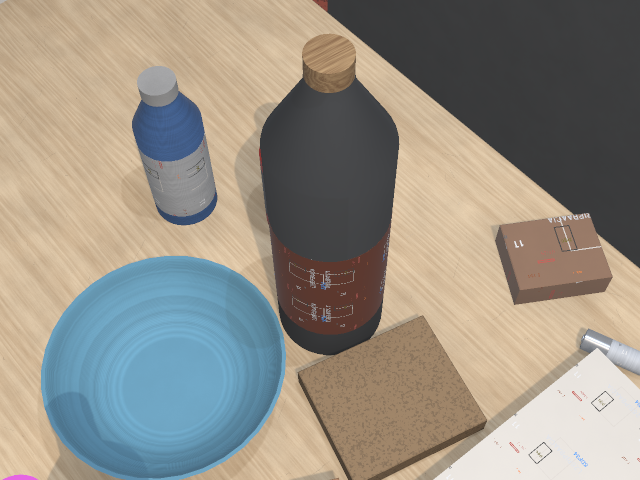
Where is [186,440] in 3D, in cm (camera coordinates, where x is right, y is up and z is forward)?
(-10.4, -15.7, 69.2)

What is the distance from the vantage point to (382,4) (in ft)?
4.178

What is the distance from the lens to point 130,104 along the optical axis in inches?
34.54

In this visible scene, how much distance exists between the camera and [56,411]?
0.668 metres

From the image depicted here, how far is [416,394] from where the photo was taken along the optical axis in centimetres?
69.3

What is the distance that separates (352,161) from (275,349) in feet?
0.728

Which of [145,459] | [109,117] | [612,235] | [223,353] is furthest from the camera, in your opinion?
[612,235]

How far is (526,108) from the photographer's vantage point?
115.1 centimetres

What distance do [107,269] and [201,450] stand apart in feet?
0.641

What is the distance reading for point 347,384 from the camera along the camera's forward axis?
0.698 meters

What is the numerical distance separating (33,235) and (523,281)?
0.434 m

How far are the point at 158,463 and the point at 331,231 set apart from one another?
0.239m

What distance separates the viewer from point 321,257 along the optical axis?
0.597 m

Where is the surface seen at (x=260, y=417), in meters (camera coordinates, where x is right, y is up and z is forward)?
(-0.045, -0.134, 0.666)

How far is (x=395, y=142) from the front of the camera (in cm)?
55.1

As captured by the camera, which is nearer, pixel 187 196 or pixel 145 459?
pixel 145 459

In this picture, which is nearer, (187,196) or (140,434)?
(140,434)
